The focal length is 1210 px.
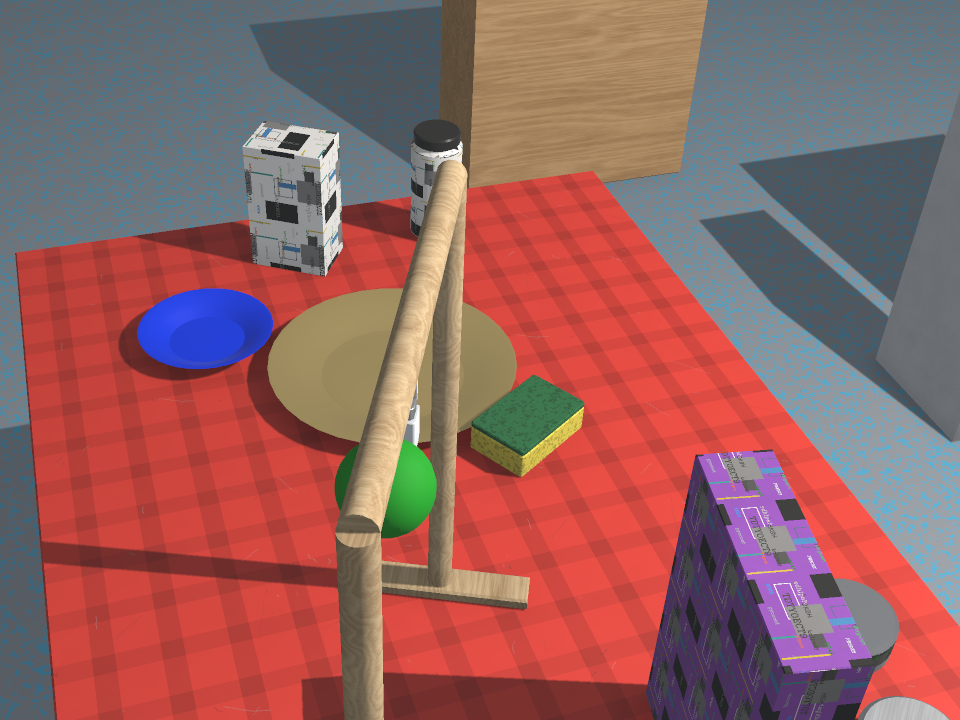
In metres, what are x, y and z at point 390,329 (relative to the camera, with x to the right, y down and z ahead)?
(-0.102, -0.035, 1.375)

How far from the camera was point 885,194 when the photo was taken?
315.6cm

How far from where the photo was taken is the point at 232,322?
4.508 ft

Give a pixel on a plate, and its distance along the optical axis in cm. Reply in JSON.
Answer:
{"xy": [205, 328], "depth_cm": 136.3}

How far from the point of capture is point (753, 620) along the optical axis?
743mm

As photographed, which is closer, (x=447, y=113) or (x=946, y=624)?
(x=946, y=624)

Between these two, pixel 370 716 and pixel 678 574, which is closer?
pixel 370 716

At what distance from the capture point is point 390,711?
985 millimetres

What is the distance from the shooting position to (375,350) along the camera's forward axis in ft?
4.41

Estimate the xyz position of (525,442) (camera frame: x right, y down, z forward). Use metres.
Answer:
(0.045, 0.081, 1.192)

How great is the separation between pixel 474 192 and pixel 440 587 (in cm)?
69.7

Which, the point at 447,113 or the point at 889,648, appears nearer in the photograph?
the point at 889,648

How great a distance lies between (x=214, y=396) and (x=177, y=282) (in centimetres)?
21.9

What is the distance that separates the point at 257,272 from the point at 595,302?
1.336 ft

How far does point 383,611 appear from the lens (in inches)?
41.94

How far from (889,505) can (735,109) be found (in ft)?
5.21

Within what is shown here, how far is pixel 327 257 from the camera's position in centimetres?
145.2

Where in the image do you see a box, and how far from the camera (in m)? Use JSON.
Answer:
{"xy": [294, 197], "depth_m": 1.398}

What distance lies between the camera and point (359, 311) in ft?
4.54
